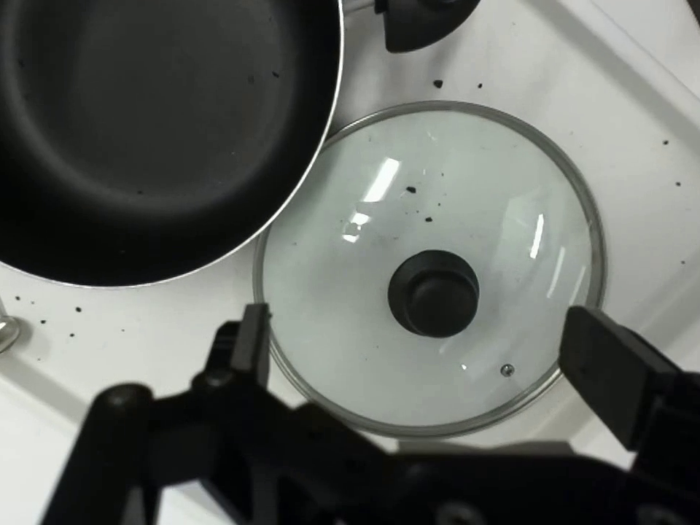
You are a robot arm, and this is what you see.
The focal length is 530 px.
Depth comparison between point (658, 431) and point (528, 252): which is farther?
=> Point (528, 252)
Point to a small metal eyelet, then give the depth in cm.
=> (507, 371), 42 cm
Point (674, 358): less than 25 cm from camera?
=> No
